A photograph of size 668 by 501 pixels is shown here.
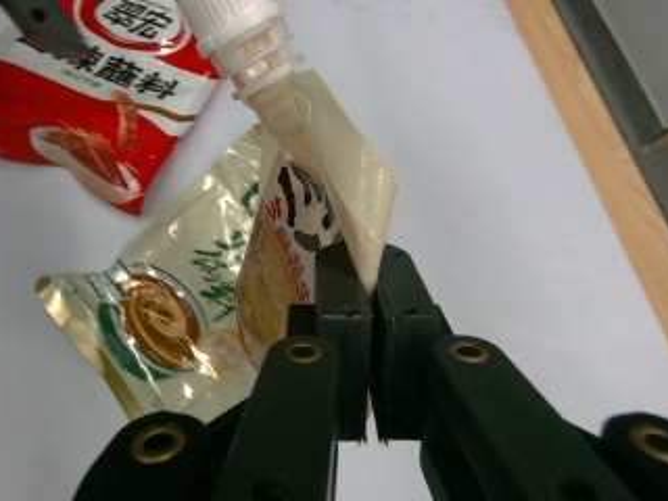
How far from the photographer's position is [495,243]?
1.156 feet

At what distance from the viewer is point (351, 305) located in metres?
0.082

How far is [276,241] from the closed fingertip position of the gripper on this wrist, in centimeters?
4.0

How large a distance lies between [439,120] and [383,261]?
31.3 centimetres

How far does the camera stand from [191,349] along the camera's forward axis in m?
0.255

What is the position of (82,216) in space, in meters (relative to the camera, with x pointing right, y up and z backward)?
(-0.158, 0.022, -0.278)

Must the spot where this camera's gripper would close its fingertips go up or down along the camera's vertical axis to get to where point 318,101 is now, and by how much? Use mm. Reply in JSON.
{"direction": "up", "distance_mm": 37}

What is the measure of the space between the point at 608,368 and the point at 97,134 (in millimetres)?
388

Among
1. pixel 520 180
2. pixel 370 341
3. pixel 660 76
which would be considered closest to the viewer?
pixel 370 341

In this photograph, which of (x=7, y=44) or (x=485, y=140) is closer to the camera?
(x=7, y=44)

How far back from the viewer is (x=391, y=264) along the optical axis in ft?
0.323

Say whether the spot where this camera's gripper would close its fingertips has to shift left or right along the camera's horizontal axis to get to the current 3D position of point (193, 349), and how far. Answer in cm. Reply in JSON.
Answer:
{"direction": "left", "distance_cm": 8.5}

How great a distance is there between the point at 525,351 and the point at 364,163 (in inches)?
11.06

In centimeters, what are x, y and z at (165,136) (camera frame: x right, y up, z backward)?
(-11.2, 7.6, -29.7)

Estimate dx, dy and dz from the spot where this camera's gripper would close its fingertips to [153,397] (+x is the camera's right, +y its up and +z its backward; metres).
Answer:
(-0.104, -0.075, -0.134)

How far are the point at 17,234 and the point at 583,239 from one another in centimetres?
40.9

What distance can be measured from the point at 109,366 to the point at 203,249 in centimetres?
8.5

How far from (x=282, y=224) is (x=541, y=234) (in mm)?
292

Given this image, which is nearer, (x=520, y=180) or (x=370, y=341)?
(x=370, y=341)

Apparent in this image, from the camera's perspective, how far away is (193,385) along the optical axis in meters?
0.253

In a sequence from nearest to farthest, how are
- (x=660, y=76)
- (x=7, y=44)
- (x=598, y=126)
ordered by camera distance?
(x=7, y=44) → (x=598, y=126) → (x=660, y=76)

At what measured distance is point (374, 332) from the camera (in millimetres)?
85

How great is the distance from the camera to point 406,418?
80 millimetres

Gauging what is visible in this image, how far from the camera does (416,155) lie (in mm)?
363

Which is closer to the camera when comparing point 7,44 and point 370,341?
point 370,341

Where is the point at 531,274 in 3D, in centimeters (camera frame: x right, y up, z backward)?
(15.0, -1.8, -35.1)

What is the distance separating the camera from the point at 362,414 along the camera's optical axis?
82 mm
